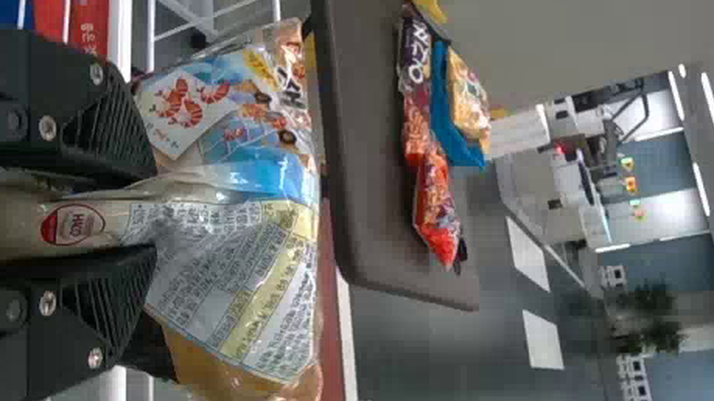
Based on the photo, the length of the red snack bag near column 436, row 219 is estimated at 23 centimetres.
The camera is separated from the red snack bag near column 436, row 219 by 117 centimetres.
